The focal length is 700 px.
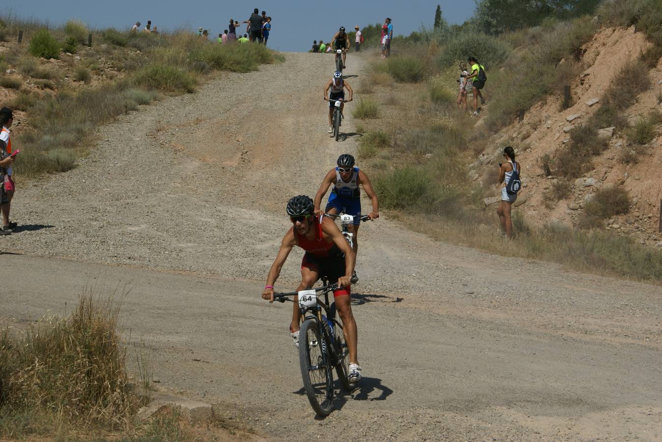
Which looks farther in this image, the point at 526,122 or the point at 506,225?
the point at 526,122

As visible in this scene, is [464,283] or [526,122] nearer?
[464,283]

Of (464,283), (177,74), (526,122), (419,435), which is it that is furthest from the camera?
(177,74)

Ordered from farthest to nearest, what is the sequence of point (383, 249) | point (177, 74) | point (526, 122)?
point (177, 74), point (526, 122), point (383, 249)

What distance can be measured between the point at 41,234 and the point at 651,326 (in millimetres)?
10458

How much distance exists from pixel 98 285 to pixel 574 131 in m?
13.5

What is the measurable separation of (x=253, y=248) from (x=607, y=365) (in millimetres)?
7368

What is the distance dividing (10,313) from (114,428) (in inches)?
141

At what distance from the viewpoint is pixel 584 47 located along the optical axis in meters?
21.6

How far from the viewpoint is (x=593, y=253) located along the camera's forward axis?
43.8ft

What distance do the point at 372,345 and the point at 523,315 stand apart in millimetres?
2924

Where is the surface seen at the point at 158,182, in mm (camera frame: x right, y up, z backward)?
(-4603, 1031, -18594)

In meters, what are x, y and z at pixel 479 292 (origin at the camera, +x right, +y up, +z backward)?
(2.34, -1.13, -10.98)

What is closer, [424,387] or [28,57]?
[424,387]

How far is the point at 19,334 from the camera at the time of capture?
648 cm

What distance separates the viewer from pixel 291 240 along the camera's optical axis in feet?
19.8

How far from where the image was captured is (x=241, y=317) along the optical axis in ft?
28.7

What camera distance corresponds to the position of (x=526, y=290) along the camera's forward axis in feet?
36.4

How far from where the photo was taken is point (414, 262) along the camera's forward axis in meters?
12.9

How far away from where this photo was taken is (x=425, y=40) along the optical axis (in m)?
42.5

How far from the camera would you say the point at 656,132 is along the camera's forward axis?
56.6 ft

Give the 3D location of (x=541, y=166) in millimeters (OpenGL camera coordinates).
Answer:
(5619, 1452, -18609)

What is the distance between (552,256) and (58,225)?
31.8 feet
